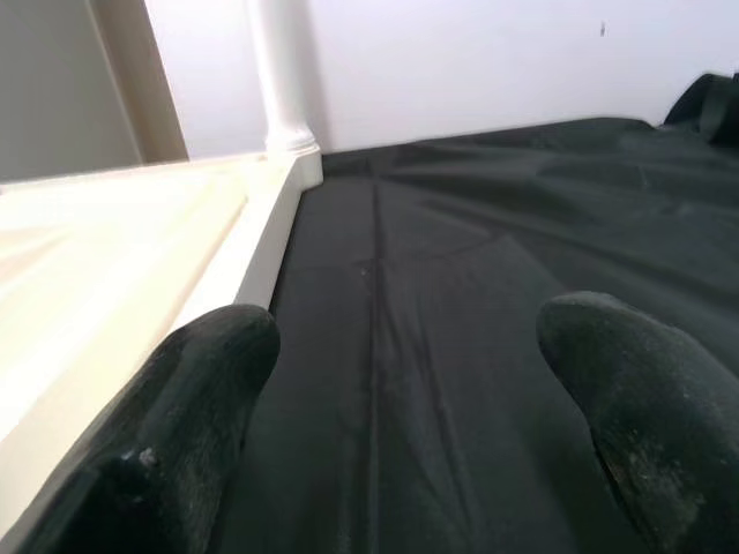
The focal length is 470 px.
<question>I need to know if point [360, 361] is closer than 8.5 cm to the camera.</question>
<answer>No</answer>
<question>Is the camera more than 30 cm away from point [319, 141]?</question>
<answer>Yes</answer>
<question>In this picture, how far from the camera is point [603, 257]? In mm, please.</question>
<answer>247 mm</answer>
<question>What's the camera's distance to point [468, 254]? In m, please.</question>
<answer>0.269 m</answer>
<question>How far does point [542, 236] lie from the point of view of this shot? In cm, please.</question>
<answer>28.1 cm</answer>
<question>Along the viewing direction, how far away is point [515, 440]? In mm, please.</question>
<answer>139 mm</answer>
